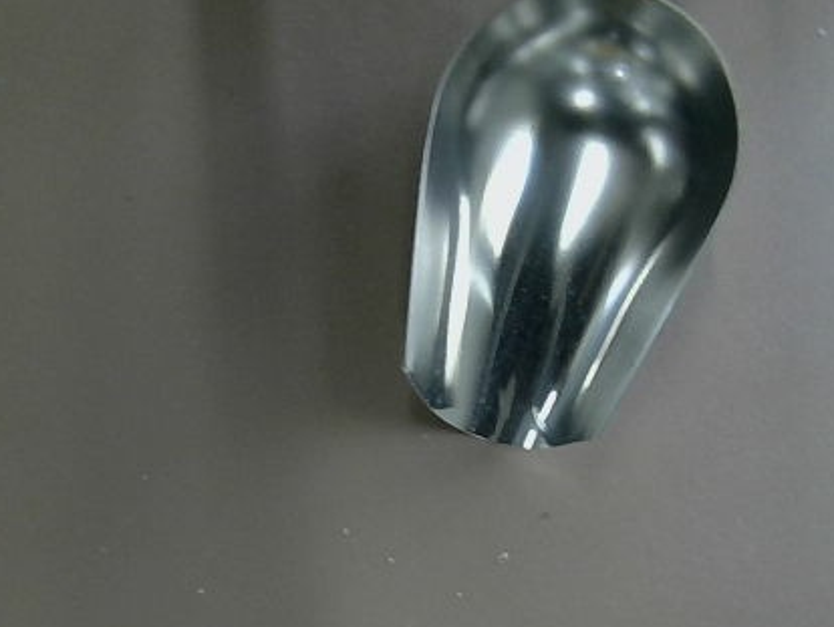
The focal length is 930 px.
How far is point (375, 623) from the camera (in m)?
0.327
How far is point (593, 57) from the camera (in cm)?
29.8
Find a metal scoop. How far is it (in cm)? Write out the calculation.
Location: (583, 130)
Edge pixels: (424, 175), (716, 213)
Apparent span = √((716 - 424)² + (213 - 175)²) = 294 px
Physical span ≈ 9.4 cm
Distance from the camera = focal length × physical span / apparent span = 930 × 9.4 / 294 = 29.7 cm
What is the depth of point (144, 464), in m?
0.324
